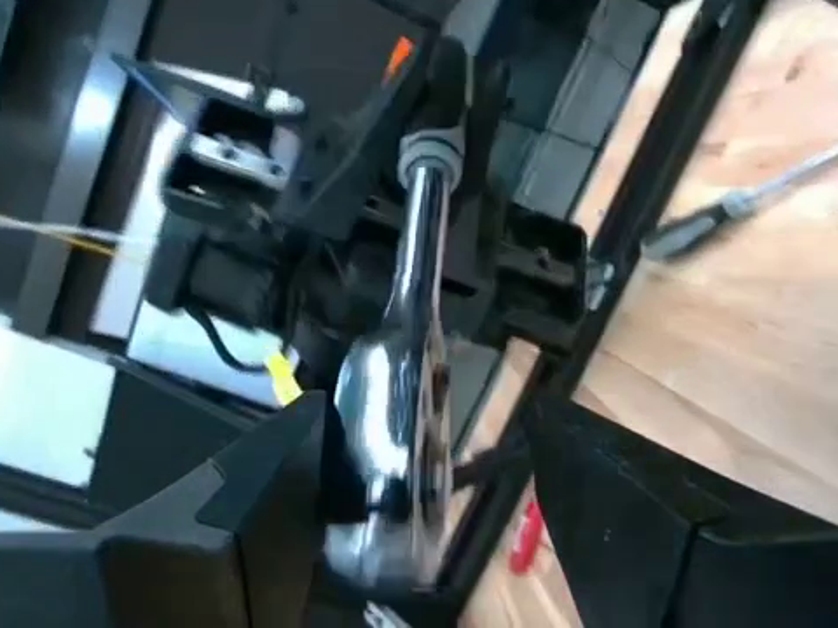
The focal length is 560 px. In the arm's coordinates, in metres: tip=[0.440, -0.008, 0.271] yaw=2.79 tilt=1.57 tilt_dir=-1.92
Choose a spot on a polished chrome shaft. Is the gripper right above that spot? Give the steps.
Polished chrome shaft: pixel (409, 299)
Spot straight below the gripper: (431, 411)
Gap right in the picture ≈ 0.013 m, after correcting for the viewing angle (in raw pixels, the point is left of the landing spot)
Gap up in the picture ≈ 0.024 m
Picture right, in the arm's axes = (cos(yaw), sin(yaw)) = (cos(2.79), sin(2.79)) = (-0.939, 0.344)
Picture up, in the arm's axes = (-sin(yaw), cos(yaw)) = (-0.344, -0.939)
Move = gap right × picture right + gap up × picture up = 0.013 × (-0.939, 0.344) + 0.024 × (-0.344, -0.939) = (-0.020, -0.018) m
Goal = tip + move = (0.440, -0.008) + (-0.020, -0.018) = (0.420, -0.026) m
Distance to move = √((-0.020)² + (-0.018)²) = 0.027 m
Lined up (within 0.02 m)? 0.027 ≥ 0.02, so no
